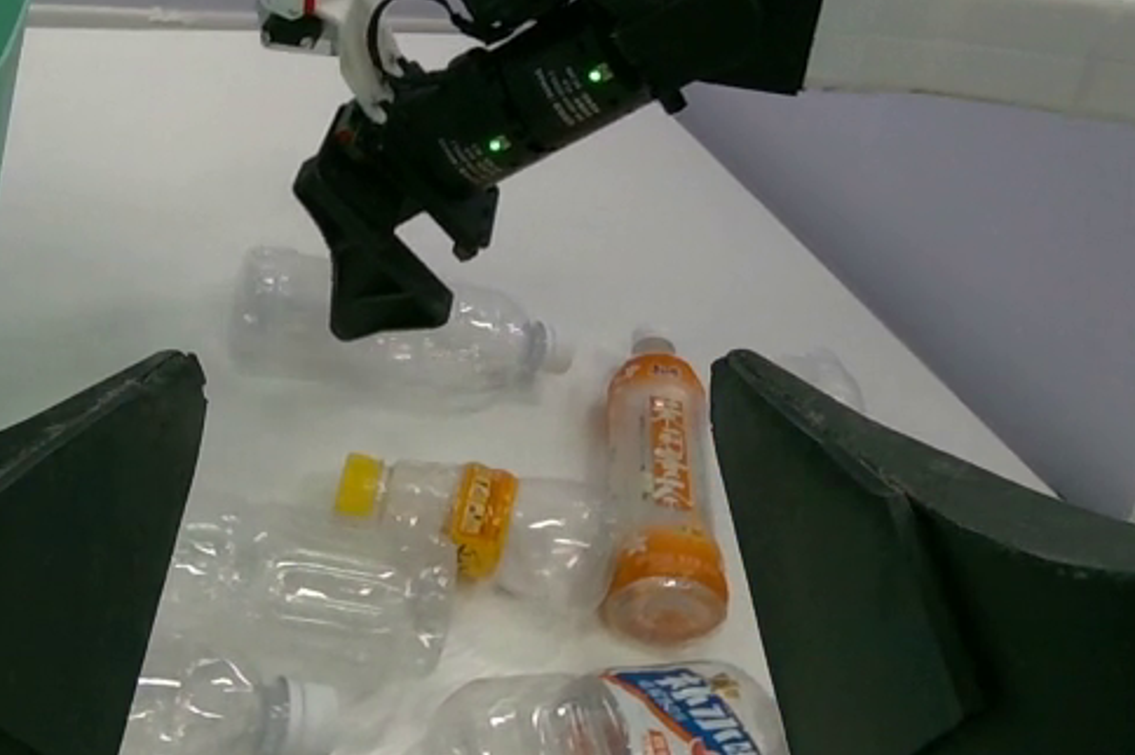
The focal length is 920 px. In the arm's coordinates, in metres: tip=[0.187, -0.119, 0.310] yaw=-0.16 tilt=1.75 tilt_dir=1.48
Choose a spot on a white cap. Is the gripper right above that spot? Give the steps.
White cap: pixel (310, 737)
Spot straight below the gripper: below the image
Offset right in the image ≈ 0.041 m
Offset up in the image ≈ 0.053 m
Image right, in the arm's axes = (cos(yaw), sin(yaw)) = (cos(-0.16), sin(-0.16)) = (0.987, -0.159)
Image up, in the arm's axes = (-sin(yaw), cos(yaw)) = (0.159, 0.987)
Move = offset right × image right + offset up × image up = 0.041 × (0.987, -0.159) + 0.053 × (0.159, 0.987) = (0.049, 0.046) m
Goal = tip + move = (0.187, -0.119) + (0.049, 0.046) = (0.236, -0.073) m
Distance to move = √(0.049² + 0.046²) = 0.067 m
Lined up (within 0.02 m)? 0.067 ≥ 0.02, so no
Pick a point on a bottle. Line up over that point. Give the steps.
Bottle: pixel (669, 594)
Spot straight below the gripper: below the image
Offset right in the image ≈ 0.217 m
Offset up in the image ≈ 0.148 m
Image right, in the arm's axes = (cos(yaw), sin(yaw)) = (cos(-0.16), sin(-0.16)) = (0.987, -0.159)
Image up, in the arm's axes = (-sin(yaw), cos(yaw)) = (0.159, 0.987)
Move = offset right × image right + offset up × image up = 0.217 × (0.987, -0.159) + 0.148 × (0.159, 0.987) = (0.238, 0.112) m
Goal = tip + move = (0.187, -0.119) + (0.238, 0.112) = (0.425, -0.007) m
Distance to move = √(0.238² + 0.112²) = 0.263 m
Lined up before moving (within 0.02 m)? 0.263 ≥ 0.02, so no
